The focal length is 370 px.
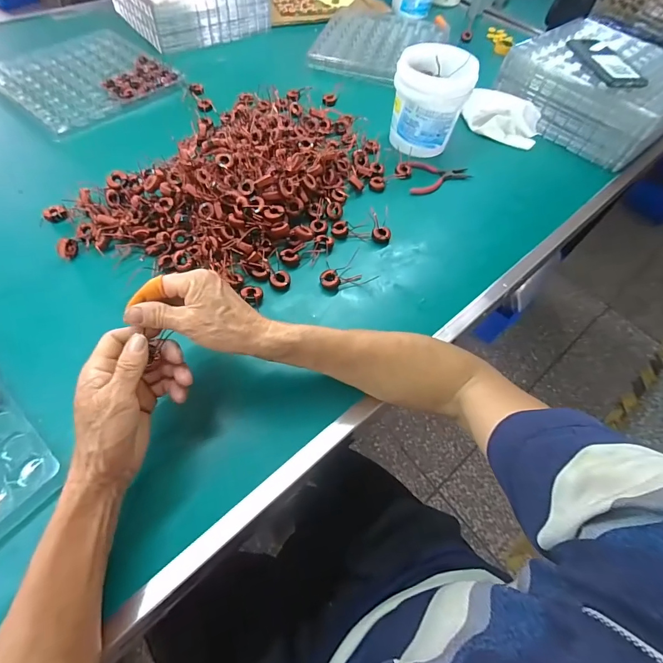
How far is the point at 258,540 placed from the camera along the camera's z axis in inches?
19.19

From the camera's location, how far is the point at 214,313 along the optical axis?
33.0 centimetres

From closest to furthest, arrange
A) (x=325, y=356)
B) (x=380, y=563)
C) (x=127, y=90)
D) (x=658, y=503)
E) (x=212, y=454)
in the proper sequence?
(x=658, y=503) < (x=325, y=356) < (x=212, y=454) < (x=380, y=563) < (x=127, y=90)

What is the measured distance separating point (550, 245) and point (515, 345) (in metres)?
0.84

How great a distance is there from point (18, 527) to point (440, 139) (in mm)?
748

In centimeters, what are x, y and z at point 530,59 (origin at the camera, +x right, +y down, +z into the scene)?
(36.4, -49.9, 64.8)

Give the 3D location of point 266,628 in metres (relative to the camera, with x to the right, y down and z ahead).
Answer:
(-0.075, 0.331, 0.448)

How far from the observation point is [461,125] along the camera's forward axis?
690mm

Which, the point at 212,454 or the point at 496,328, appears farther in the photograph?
the point at 496,328

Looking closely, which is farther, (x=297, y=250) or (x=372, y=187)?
(x=372, y=187)

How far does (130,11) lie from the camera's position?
29.78 inches

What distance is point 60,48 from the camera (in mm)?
698

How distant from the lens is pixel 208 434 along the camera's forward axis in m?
0.41

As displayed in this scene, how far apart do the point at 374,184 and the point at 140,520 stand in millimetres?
534

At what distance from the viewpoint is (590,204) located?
23.97 inches

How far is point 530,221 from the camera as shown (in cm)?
58.8

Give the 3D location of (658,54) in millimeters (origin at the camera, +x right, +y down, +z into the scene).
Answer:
(617, -525, 677)

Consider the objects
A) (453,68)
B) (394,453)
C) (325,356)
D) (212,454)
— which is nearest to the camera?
(325,356)

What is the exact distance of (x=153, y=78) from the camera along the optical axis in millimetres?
667

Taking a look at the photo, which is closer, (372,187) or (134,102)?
(372,187)

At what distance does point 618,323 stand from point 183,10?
1.64 m

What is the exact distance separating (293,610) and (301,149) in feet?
2.03

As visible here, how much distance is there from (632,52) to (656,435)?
1.08 meters
